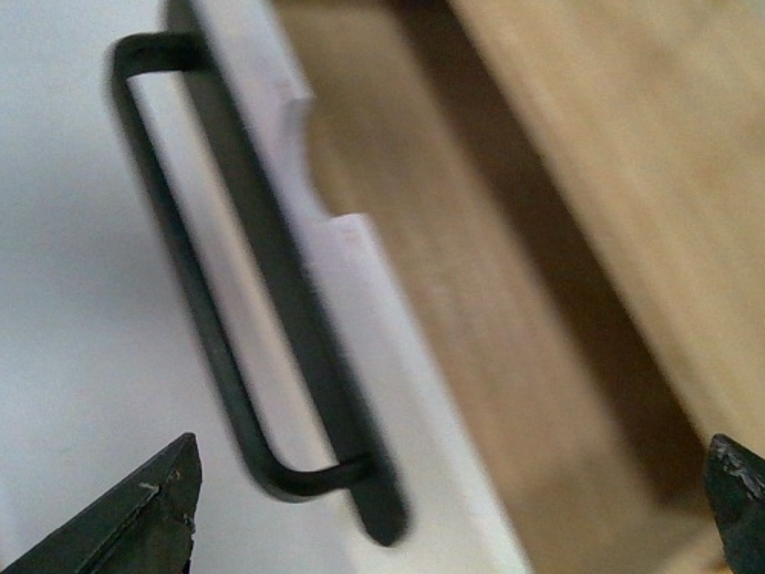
Along the tool axis, the handle at <208, 325> sits beyond the tool tip by 73 millimeters.
The side offset from the fingertips to the handle at <208, 325> works out to 60 millimeters to the left.
